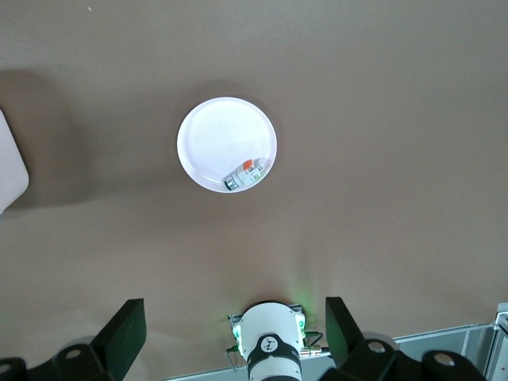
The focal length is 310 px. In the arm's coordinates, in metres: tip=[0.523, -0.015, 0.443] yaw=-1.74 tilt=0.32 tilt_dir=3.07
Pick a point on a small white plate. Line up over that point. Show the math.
Small white plate: at (226, 131)
Where the gripper would land: (238, 122)
Offset right in the image ≈ -0.023 m
Offset up in the image ≈ -0.016 m
Image right, in the arm's axes = (cos(yaw), sin(yaw)) = (cos(-1.74), sin(-1.74)) = (-0.168, -0.986)
Image up, in the arm's axes = (-sin(yaw), cos(yaw)) = (0.986, -0.168)
Move = offset right * image right + offset up * image up = -0.023 * (-0.168, -0.986) + (-0.016) * (0.986, -0.168) = (-0.012, 0.025) m
Goal = tip + move = (0.523, -0.015) + (-0.012, 0.025) = (0.511, 0.010) m
Distance to move = sqrt((-0.012)^2 + 0.025^2) = 0.028 m
Already lined up (within 0.02 m)? 0.028 >= 0.02, so no
